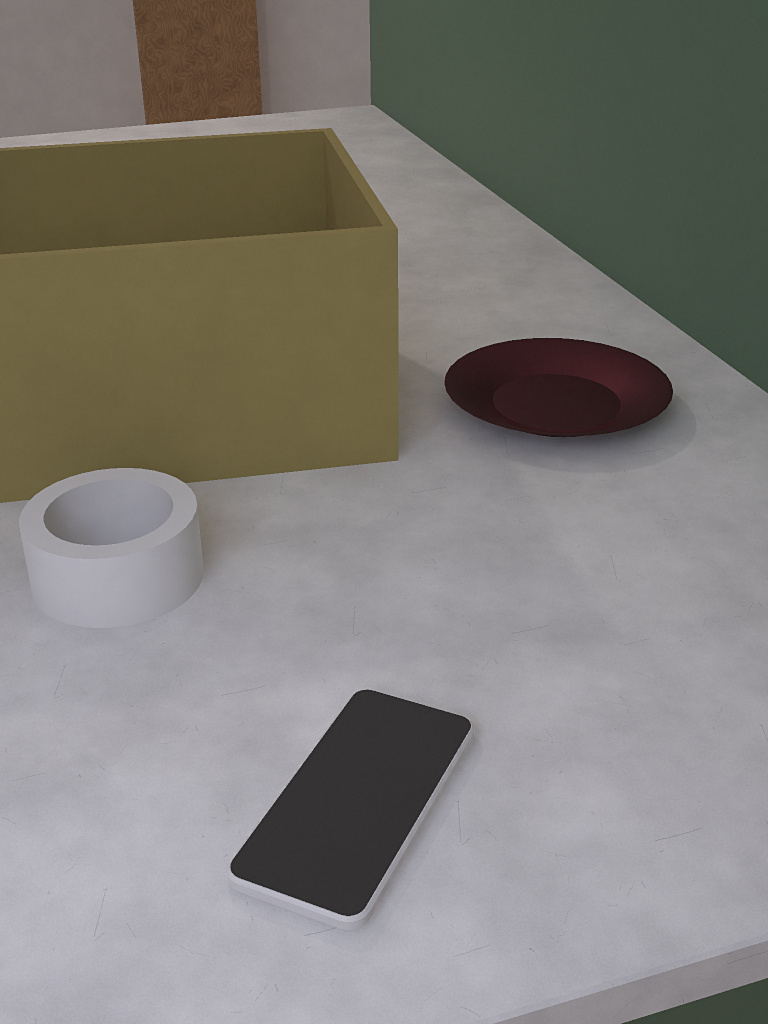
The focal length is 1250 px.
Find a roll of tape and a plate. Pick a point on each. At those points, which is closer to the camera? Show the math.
Roll of tape: at (112, 570), depth ~ 70.3 cm
Plate: at (558, 387), depth ~ 98.1 cm
Comparison: 70.3 < 98.1
Closer: roll of tape
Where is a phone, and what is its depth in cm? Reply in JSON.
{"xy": [352, 809], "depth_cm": 58.6}
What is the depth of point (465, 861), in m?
0.57
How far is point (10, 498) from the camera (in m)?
0.84
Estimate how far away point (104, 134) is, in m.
1.66
